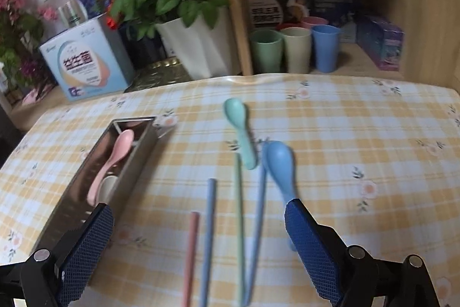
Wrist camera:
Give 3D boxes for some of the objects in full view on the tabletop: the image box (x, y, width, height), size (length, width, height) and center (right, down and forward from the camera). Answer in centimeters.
- blue spoon: [262, 141, 36, 65]; [8.7, 3.9, 2.1]; [7.0, 2.4, 29.4] cm

